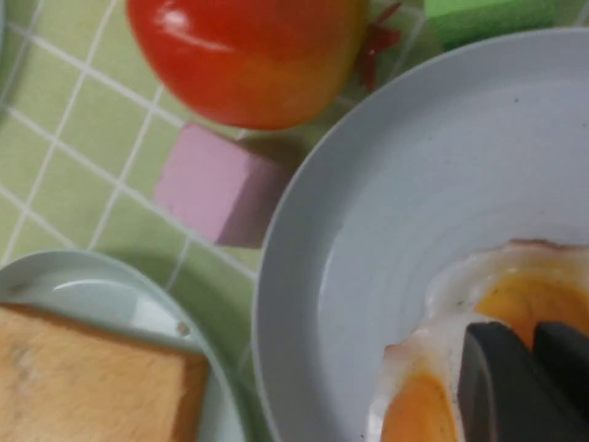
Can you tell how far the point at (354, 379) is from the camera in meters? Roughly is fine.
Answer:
0.20 meters.
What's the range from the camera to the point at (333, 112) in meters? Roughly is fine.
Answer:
0.22 meters.
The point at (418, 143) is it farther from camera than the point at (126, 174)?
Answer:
No.
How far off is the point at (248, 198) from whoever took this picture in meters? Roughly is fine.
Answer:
0.20 meters.
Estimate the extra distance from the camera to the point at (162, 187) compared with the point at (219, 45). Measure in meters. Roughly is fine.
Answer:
0.05 meters.
